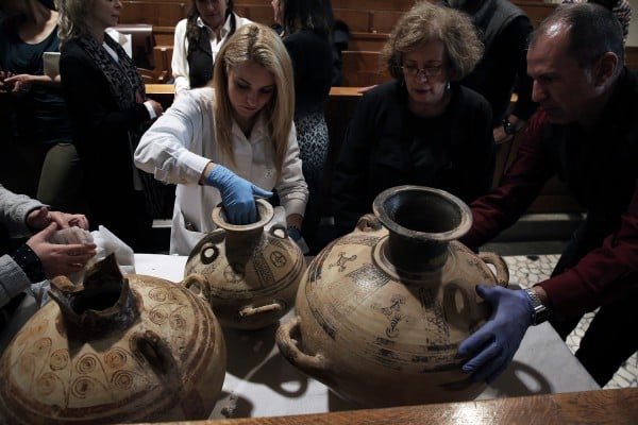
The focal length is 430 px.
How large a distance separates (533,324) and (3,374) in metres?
1.23

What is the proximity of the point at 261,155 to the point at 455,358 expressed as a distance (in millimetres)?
1090

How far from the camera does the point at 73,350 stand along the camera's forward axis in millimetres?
831

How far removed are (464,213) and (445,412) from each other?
45 centimetres

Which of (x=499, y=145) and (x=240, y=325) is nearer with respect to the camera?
(x=240, y=325)

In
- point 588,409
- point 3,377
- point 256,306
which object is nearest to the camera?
point 588,409

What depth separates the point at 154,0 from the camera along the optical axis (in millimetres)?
4242

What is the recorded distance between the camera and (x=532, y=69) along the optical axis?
1389mm

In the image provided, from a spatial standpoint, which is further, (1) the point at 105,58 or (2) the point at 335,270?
(1) the point at 105,58

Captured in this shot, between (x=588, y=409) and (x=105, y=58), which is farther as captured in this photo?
(x=105, y=58)

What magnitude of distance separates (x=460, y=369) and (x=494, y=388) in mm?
405

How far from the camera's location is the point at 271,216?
1279mm

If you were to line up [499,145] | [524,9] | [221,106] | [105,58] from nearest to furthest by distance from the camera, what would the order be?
1. [221,106]
2. [105,58]
3. [499,145]
4. [524,9]

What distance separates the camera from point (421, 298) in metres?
0.94

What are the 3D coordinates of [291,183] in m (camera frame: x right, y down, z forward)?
(-0.11, -0.12, 1.79)

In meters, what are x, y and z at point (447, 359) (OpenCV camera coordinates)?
(0.27, 0.31, 0.92)

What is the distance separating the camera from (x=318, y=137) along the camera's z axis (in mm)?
2217

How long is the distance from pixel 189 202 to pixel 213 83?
0.47 metres

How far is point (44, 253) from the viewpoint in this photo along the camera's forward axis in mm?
1228

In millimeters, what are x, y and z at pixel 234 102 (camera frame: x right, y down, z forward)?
(-307, -399, 1564)

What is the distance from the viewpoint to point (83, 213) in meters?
2.66

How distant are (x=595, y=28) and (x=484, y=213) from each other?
670 millimetres

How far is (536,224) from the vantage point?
3291 mm
